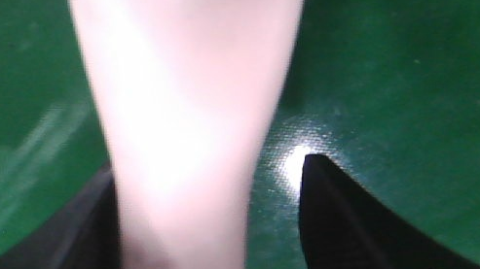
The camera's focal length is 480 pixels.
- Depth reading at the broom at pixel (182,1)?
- It's 7.8 centimetres away.
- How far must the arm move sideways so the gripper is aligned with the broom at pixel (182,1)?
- It's 0.5 centimetres to the left.
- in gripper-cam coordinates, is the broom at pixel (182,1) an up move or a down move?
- Up.
